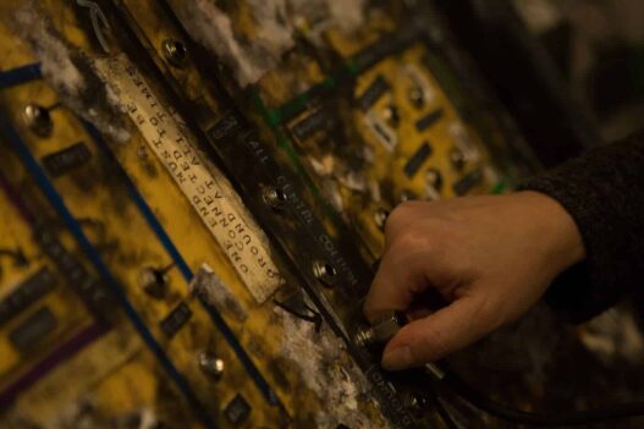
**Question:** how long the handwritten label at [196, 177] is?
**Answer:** 14.3 cm

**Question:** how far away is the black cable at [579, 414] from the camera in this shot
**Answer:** 75.3 cm

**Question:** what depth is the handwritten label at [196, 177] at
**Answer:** 66.7 cm

